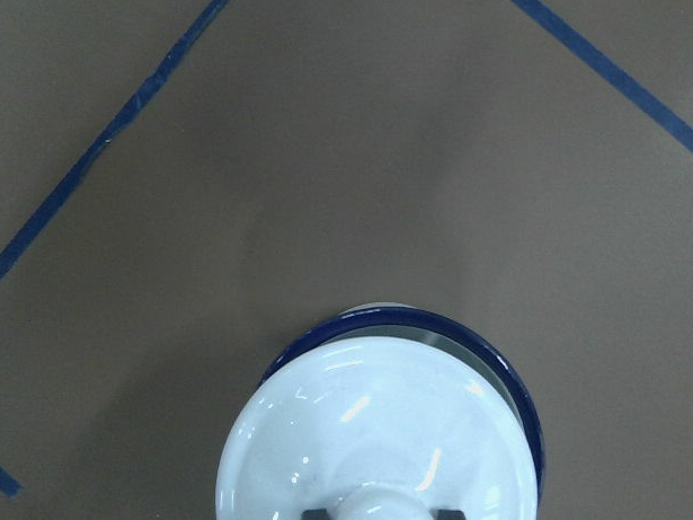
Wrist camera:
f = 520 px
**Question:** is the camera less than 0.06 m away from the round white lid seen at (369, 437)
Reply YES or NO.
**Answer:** NO

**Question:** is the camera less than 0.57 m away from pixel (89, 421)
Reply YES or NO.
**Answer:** YES

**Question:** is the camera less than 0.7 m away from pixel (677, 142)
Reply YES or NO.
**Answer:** YES

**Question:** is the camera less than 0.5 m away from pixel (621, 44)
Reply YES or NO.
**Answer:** YES

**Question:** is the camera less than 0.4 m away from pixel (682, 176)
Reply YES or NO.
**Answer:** YES

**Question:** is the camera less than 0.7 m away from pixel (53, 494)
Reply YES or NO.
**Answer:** YES

